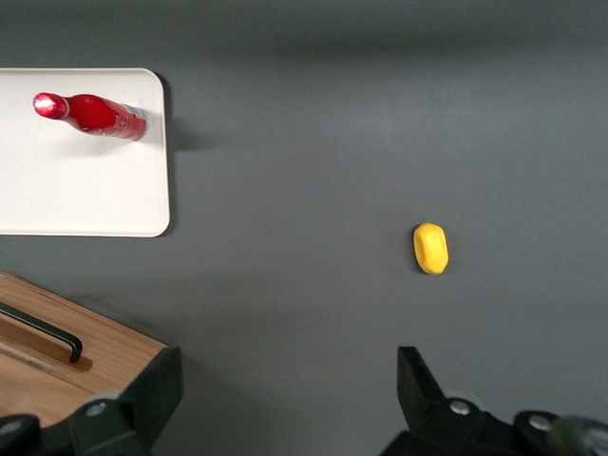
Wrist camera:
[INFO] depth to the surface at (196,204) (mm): 604
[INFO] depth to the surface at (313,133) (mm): 579
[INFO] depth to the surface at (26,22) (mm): 569
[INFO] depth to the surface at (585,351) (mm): 619
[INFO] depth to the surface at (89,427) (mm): 89
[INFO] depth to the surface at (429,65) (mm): 557
